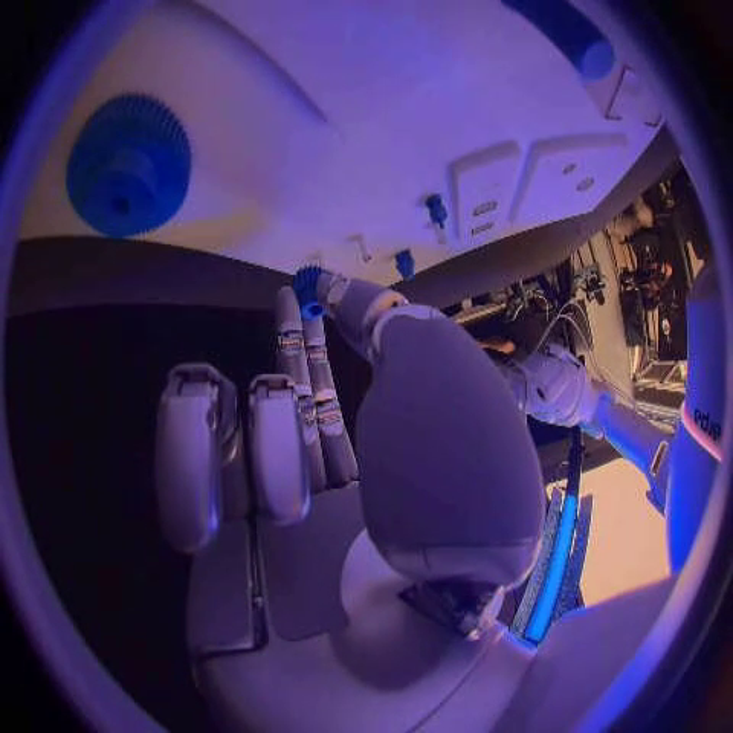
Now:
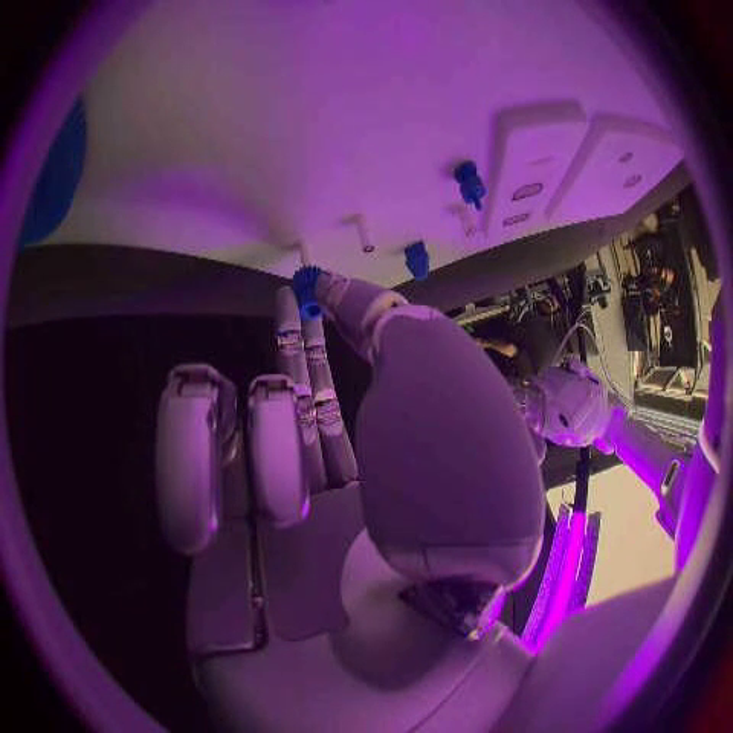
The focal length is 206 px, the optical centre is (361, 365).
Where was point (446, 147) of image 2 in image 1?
[416, 188]
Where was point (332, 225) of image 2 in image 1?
[340, 241]
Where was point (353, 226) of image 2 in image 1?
[355, 243]
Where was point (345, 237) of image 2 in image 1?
[349, 249]
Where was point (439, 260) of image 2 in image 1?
[423, 263]
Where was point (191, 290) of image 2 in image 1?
[231, 287]
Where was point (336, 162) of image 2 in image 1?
[344, 204]
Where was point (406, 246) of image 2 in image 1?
[396, 253]
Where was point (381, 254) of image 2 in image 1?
[376, 260]
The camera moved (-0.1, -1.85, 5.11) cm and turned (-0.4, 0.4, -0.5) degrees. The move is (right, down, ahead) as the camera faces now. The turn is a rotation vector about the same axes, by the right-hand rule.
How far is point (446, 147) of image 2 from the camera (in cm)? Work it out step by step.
Same point in image 1: (416, 188)
Lens distortion: too large to triangulate
Estimated depth ≈ 7.2 cm
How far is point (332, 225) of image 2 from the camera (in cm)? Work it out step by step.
Same point in image 1: (340, 241)
Lens distortion: too large to triangulate
Estimated depth ≈ 11.3 cm
